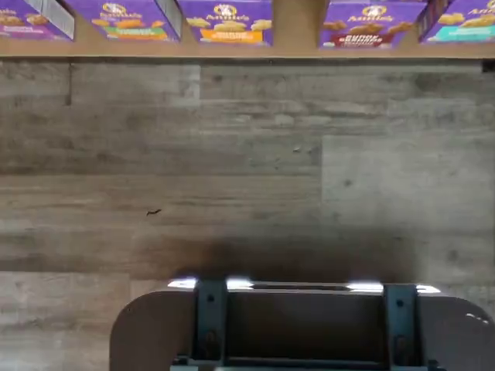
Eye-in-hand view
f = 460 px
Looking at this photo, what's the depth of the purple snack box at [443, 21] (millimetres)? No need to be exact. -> The purple snack box at [443, 21] sits about 749 millimetres away.
